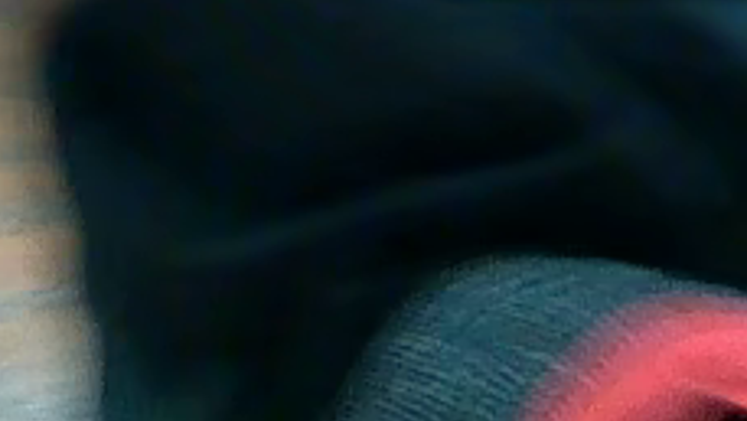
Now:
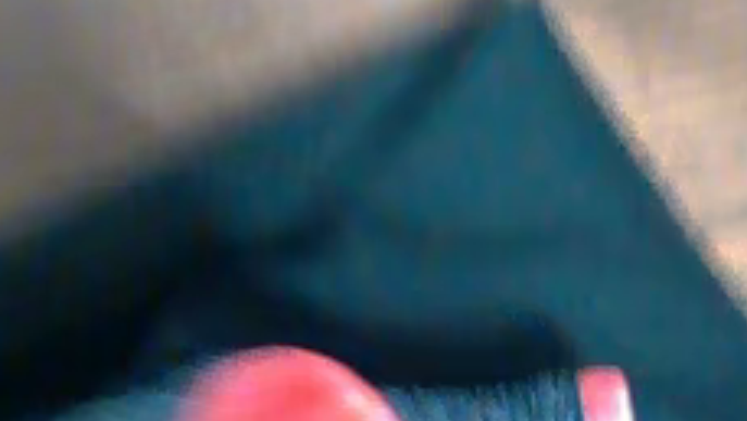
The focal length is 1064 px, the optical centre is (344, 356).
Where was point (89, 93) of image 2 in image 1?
out of view
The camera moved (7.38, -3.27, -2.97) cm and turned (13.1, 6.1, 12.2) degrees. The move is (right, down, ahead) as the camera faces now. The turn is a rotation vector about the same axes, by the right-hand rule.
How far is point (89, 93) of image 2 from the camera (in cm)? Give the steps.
In image 1: out of view, so can't triangulate
Depth ≈ 23.0 cm
